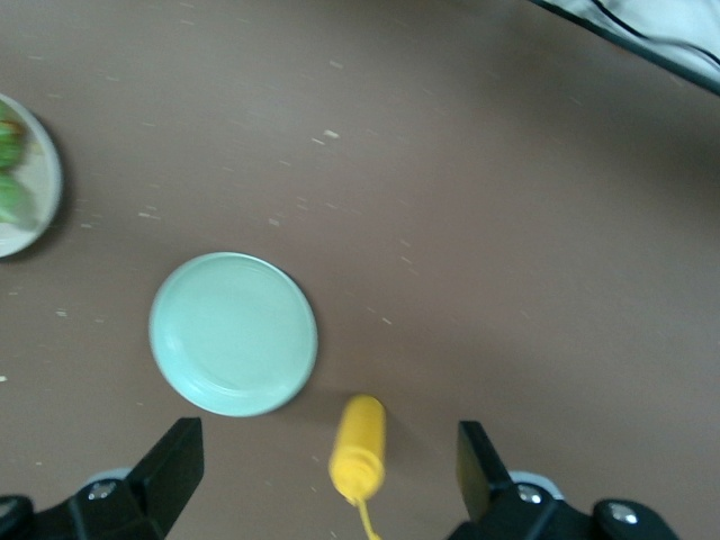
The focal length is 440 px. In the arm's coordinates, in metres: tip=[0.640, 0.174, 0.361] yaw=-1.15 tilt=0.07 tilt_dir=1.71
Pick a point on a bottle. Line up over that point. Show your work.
Bottle: pixel (360, 447)
Going straight down, the gripper lands at: (370, 292)
Error right in the image ≈ -0.006 m
Error up in the image ≈ -0.131 m
Image right, in the arm's axes = (cos(yaw), sin(yaw)) = (cos(-1.15), sin(-1.15)) = (0.408, -0.913)
Image up, in the arm's axes = (-sin(yaw), cos(yaw)) = (0.913, 0.408)
Move = error right × image right + error up × image up = -0.006 × (0.408, -0.913) + (-0.131) × (0.913, 0.408) = (-0.122, -0.048) m
Goal = tip + move = (0.640, 0.174) + (-0.122, -0.048) = (0.518, 0.126) m
Length of the move = √((-0.122)² + (-0.048)²) = 0.131 m
Already lined up (within 0.02 m)? 0.131 ≥ 0.02, so no
